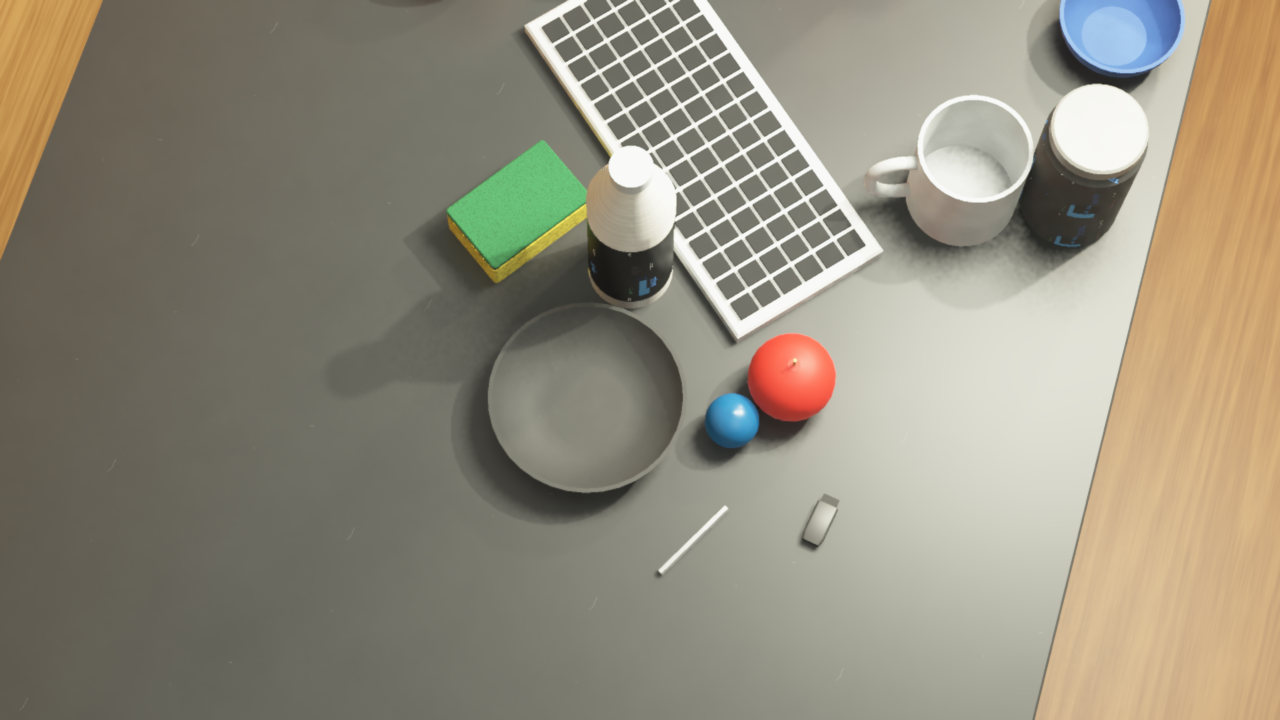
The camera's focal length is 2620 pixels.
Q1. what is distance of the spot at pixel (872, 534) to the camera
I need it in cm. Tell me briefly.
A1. The spot at pixel (872, 534) is at a depth of 190 cm.

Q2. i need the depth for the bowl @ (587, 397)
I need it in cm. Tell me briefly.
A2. The bowl @ (587, 397) sits 193 cm from the camera.

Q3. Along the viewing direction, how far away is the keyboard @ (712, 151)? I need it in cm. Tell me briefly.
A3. In this image, the depth of the keyboard @ (712, 151) is roughly 198 cm.

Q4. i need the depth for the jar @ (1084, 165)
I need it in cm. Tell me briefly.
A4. The jar @ (1084, 165) has a depth from the camera of 184 cm.

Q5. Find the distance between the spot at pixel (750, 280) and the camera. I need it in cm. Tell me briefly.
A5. The spot at pixel (750, 280) lies at roughly 194 cm from the camera.

